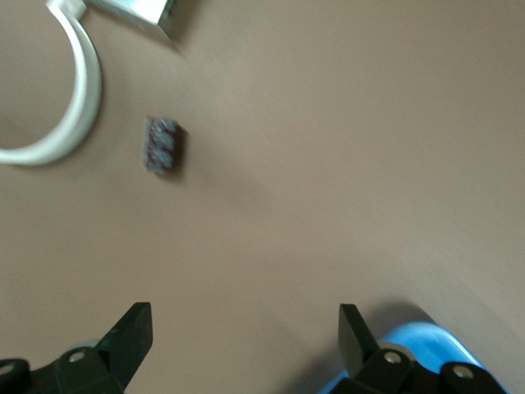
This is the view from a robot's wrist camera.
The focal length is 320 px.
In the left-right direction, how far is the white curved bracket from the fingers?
left 7.0 in
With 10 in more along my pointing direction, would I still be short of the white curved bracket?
nope
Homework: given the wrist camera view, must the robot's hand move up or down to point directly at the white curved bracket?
up
